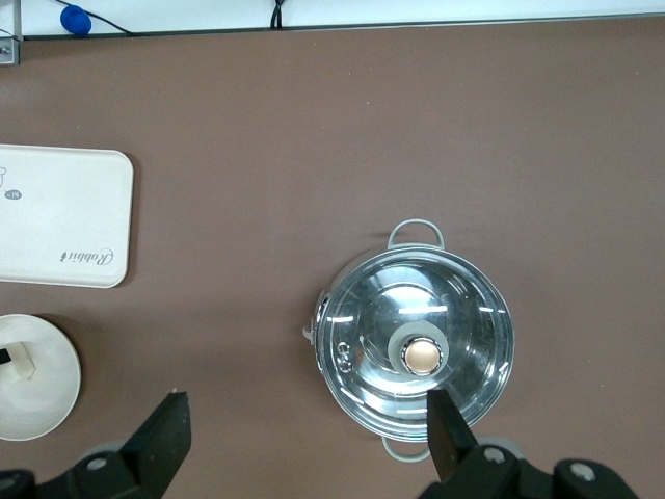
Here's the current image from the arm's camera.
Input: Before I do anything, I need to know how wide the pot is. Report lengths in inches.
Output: 10.3 in
